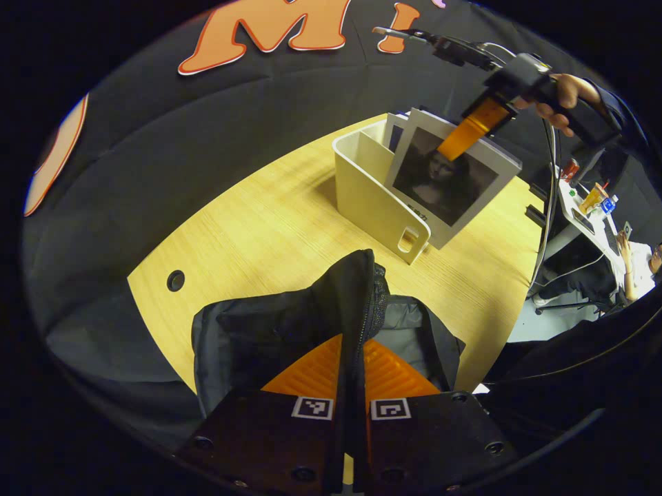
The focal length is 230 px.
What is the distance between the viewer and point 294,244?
1.562 ft

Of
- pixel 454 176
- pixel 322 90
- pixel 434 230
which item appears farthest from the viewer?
pixel 322 90

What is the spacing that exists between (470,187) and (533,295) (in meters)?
1.670

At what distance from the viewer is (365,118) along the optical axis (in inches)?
28.35

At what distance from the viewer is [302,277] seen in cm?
43.6

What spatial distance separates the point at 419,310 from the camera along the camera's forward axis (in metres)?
0.353

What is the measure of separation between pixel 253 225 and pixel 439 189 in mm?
413

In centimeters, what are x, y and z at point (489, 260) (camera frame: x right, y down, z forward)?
(38.7, 3.4, 44.1)

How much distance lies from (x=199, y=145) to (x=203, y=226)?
240 millimetres

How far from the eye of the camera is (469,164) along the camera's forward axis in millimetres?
204

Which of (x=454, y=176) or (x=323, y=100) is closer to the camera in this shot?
(x=454, y=176)

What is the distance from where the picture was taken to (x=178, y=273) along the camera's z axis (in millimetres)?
449

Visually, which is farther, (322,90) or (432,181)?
(322,90)

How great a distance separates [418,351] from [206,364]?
38.5 cm

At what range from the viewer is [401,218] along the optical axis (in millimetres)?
359

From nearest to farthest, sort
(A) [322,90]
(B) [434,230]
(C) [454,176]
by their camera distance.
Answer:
(C) [454,176]
(B) [434,230]
(A) [322,90]

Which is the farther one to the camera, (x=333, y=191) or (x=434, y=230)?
(x=333, y=191)

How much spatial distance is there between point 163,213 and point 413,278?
2.016 feet

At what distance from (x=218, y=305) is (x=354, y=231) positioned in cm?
33.2

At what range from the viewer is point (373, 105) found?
0.657 meters

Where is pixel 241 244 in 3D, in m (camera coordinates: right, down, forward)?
(-0.208, -0.011, 0.483)

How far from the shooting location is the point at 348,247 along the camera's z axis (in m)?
0.468

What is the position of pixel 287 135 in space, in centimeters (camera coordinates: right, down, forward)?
(-13.1, -36.6, 54.9)
